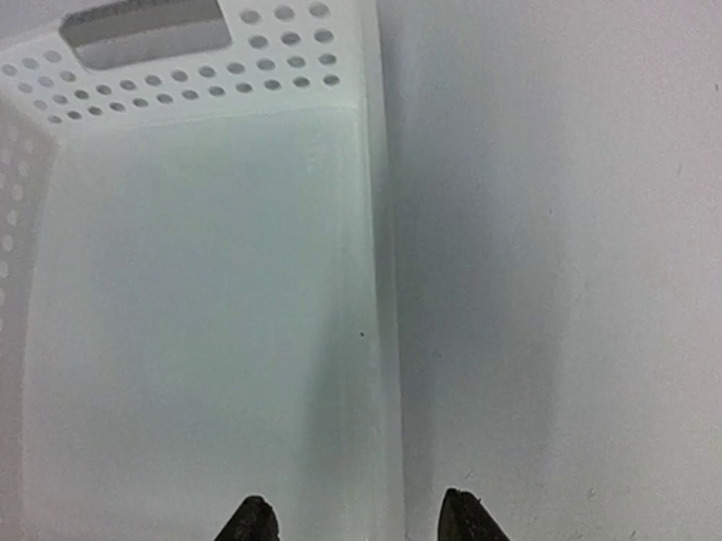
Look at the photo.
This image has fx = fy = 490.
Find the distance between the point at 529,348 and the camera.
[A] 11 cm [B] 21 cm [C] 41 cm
[B]
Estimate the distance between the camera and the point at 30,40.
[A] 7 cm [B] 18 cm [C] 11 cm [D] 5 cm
[B]
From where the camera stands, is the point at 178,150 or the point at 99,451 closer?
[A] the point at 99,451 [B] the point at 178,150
[A]
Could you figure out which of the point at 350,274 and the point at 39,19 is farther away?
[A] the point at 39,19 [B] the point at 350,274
[A]
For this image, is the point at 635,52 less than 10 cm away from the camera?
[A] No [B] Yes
[A]
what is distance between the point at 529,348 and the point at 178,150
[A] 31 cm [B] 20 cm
[B]
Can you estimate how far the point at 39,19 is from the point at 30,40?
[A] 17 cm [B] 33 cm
[A]
